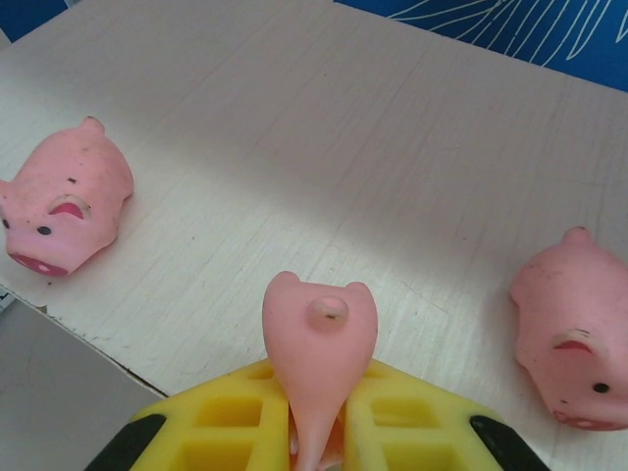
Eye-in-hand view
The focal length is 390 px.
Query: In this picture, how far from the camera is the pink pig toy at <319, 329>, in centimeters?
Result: 7.3 centimeters
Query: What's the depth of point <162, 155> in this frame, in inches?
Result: 5.9 inches
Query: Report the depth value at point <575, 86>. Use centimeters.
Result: 17.2 centimeters
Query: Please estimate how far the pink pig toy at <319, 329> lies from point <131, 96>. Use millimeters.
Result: 144 millimeters
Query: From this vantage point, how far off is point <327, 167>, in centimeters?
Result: 14.7 centimeters
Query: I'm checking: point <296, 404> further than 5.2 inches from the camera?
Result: no
